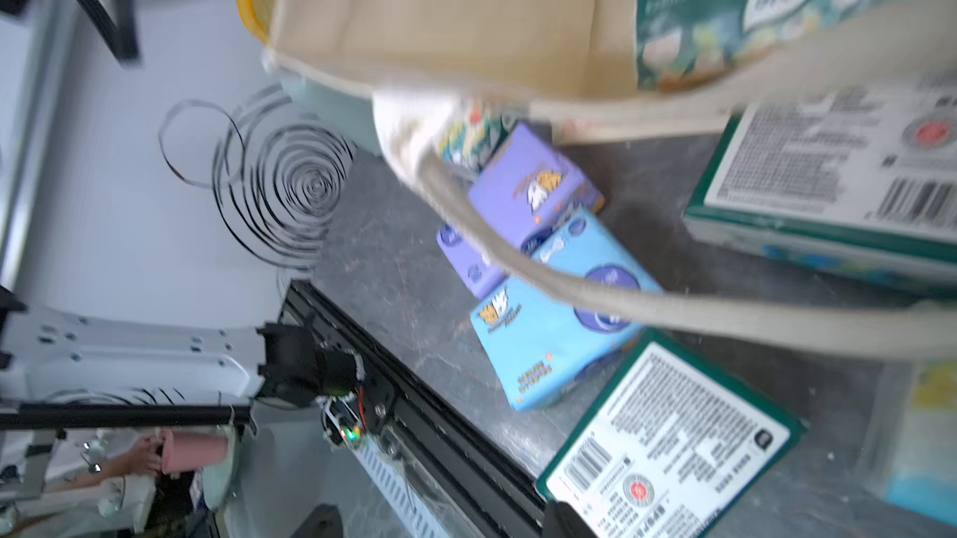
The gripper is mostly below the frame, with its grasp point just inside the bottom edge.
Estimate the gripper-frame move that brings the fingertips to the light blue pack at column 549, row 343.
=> right: 8.3 centimeters, then down: 5.5 centimeters, then forward: 18.1 centimeters
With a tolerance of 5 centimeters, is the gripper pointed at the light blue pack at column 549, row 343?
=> no
